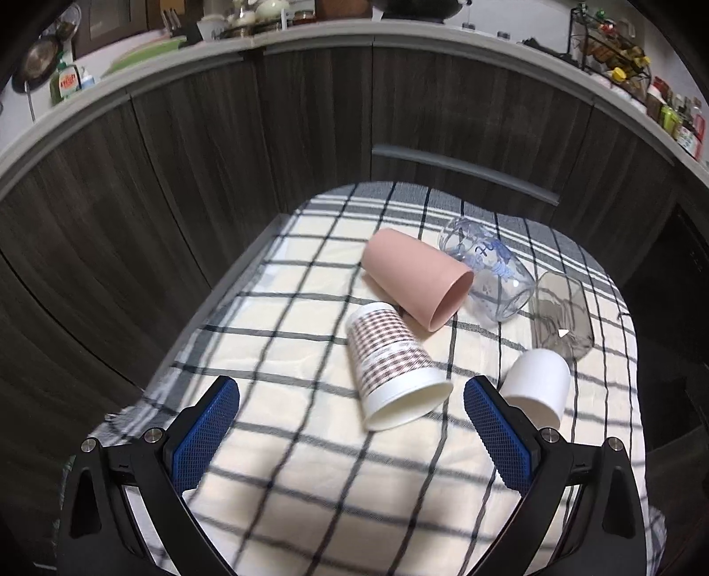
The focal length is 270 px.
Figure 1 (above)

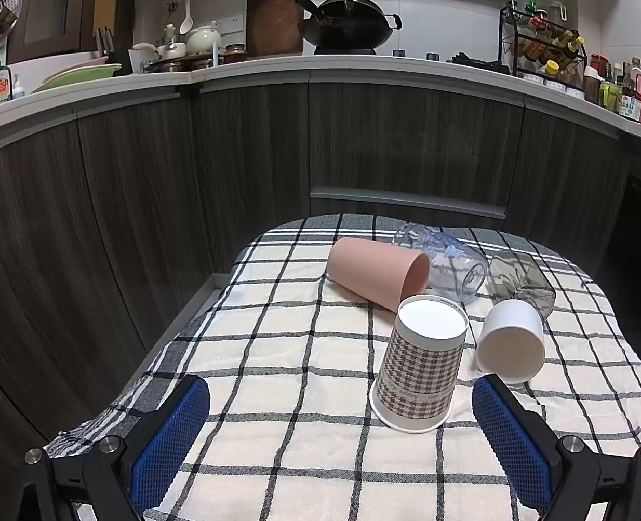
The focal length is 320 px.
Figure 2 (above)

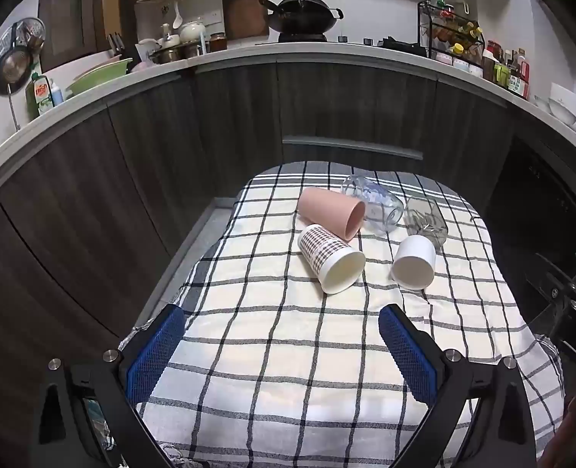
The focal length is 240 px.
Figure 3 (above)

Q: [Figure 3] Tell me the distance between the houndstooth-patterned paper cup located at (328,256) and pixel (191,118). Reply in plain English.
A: I'd say 35.2 in.
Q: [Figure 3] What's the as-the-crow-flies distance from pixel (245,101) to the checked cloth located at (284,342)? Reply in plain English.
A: My estimate is 34.2 in.
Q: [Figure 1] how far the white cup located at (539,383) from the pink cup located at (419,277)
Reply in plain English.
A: Roughly 5.5 in in a straight line.
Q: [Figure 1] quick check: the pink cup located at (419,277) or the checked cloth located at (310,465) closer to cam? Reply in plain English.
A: The checked cloth is the nearer one.
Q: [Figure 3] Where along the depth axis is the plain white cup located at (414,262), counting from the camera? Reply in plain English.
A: Close to 11.5 in.
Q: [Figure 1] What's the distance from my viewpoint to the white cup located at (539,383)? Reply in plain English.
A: About 6.7 in.
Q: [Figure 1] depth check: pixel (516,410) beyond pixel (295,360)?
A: Nope.
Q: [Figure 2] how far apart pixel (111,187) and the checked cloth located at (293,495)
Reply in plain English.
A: They're about 28.6 in apart.
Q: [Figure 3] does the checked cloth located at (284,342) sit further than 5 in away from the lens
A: Yep.
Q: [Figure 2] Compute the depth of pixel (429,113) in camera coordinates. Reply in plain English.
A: It's roughly 29.2 in from the lens.
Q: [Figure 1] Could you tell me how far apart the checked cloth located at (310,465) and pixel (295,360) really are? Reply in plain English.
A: Approximately 4.0 in.
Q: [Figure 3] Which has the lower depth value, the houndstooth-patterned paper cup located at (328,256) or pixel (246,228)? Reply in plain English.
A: The closer one is the houndstooth-patterned paper cup located at (328,256).
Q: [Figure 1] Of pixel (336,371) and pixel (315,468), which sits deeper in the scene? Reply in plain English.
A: pixel (336,371)
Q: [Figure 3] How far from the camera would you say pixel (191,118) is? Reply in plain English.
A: About 33.7 in from the camera.
